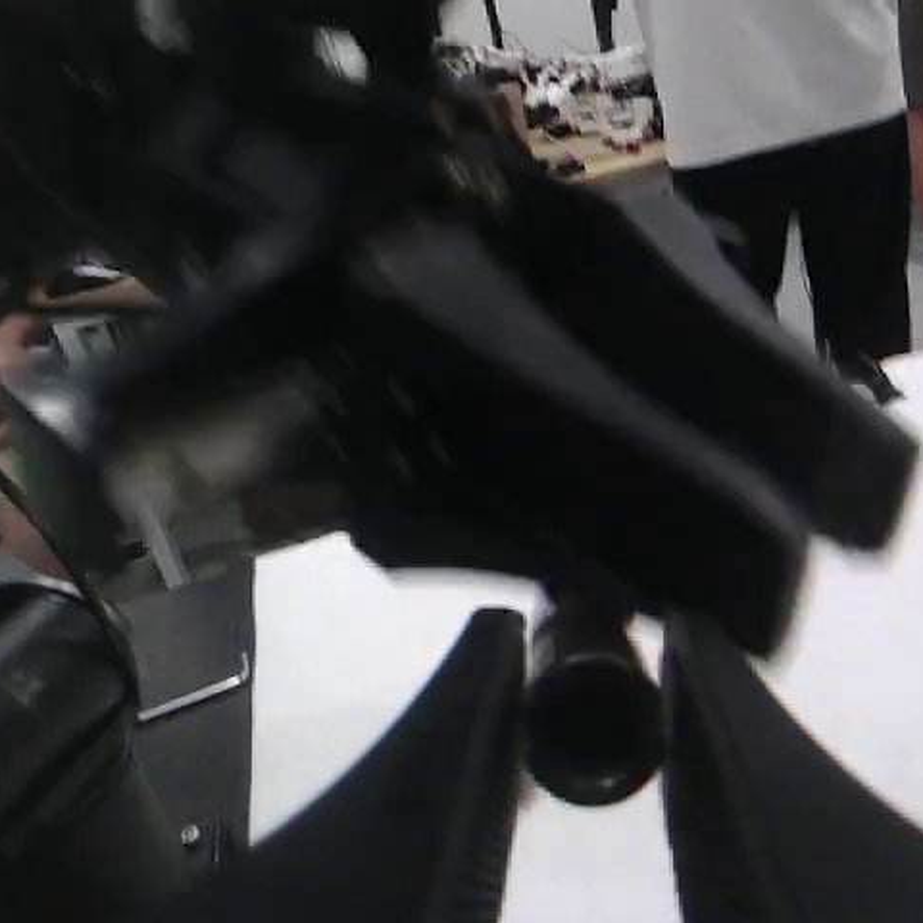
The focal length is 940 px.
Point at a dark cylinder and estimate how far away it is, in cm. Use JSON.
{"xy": [591, 727], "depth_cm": 10.7}
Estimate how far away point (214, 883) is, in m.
0.063
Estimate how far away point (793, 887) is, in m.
0.064
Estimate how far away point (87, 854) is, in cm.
37.0
